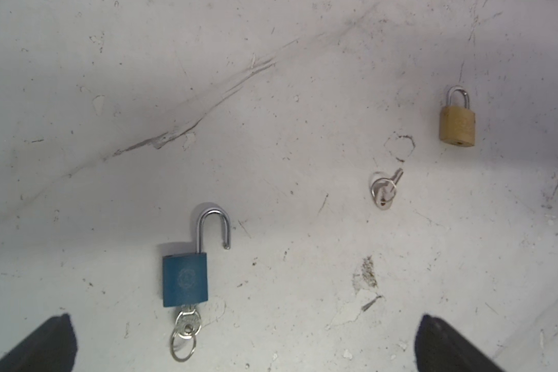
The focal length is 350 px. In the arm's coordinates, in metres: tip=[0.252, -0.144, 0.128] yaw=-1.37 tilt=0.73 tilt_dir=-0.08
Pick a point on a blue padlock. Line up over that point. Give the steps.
Blue padlock: at (183, 269)
Where the gripper would land: (200, 285)
Offset right in the image ≈ -0.009 m
Offset up in the image ≈ 0.008 m
Image right, in the arm's axes = (cos(yaw), sin(yaw)) = (cos(-1.37), sin(-1.37)) = (0.199, -0.980)
Image up, in the arm's axes = (-sin(yaw), cos(yaw)) = (0.980, 0.199)
Move = offset right × image right + offset up × image up = -0.009 × (0.199, -0.980) + 0.008 × (0.980, 0.199) = (0.006, 0.010) m
New position = tip + move = (0.252, -0.144) + (0.006, 0.010) = (0.258, -0.134) m
Distance to move = √(0.006² + 0.010²) = 0.012 m
Lined up before moving (within 0.02 m)? 0.012 < 0.02, so yes
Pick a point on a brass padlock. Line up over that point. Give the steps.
Brass padlock: at (458, 121)
Where the gripper would land: (200, 285)
Offset right in the image ≈ 0.184 m
Offset up in the image ≈ 0.098 m
Image right, in the arm's axes = (cos(yaw), sin(yaw)) = (cos(-1.37), sin(-1.37)) = (0.199, -0.980)
Image up, in the arm's axes = (-sin(yaw), cos(yaw)) = (0.980, 0.199)
Move = offset right × image right + offset up × image up = 0.184 × (0.199, -0.980) + 0.098 × (0.980, 0.199) = (0.133, -0.161) m
New position = tip + move = (0.252, -0.144) + (0.133, -0.161) = (0.385, -0.305) m
Distance to move = √(0.133² + (-0.161)²) = 0.209 m
Lined up before moving (within 0.02 m)? 0.209 ≥ 0.02, so no
